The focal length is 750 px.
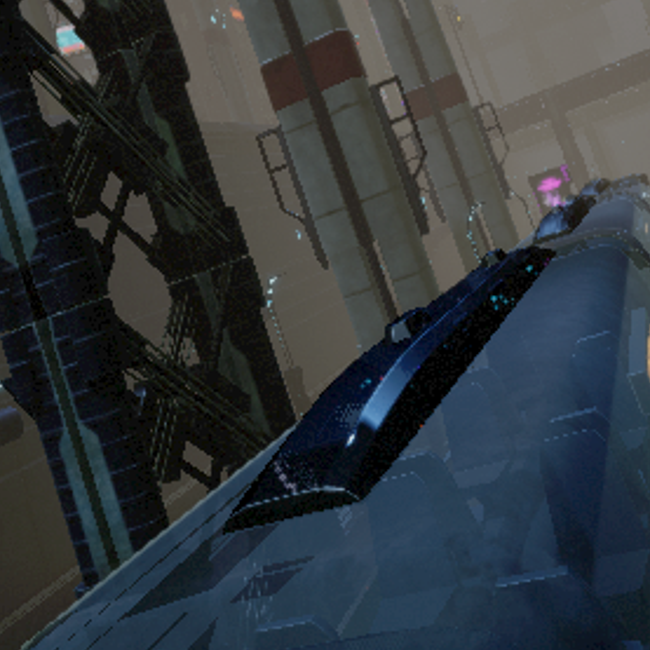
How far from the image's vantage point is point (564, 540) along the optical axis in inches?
187

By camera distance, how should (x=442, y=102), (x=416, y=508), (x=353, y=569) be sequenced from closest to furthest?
(x=416, y=508)
(x=353, y=569)
(x=442, y=102)

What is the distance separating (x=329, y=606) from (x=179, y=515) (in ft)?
51.0

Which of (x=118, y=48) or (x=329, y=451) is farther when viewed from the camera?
(x=118, y=48)

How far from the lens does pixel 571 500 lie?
4728 mm

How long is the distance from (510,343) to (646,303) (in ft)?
5.95

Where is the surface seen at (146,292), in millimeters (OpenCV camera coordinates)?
(-6486, -1498, 28915)

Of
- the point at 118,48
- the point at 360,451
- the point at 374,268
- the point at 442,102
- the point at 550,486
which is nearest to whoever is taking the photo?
the point at 360,451

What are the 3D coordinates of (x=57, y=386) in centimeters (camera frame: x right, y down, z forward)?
(-235, 45, 724)

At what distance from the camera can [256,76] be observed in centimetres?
6315

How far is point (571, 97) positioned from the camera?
179 feet

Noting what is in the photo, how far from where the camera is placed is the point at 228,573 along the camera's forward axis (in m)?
18.1

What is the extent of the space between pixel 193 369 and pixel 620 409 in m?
4.29

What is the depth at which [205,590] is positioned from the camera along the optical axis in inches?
297

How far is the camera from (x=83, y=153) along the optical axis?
8478 mm

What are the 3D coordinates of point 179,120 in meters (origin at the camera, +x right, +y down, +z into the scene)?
(-1.78, -2.55, 9.12)

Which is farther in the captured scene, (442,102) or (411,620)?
(442,102)

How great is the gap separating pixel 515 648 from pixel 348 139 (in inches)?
569

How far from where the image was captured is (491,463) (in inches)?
271

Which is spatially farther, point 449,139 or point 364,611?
point 449,139

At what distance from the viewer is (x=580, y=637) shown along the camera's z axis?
3351 mm

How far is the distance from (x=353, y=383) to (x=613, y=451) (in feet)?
7.31

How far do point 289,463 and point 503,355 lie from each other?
606cm
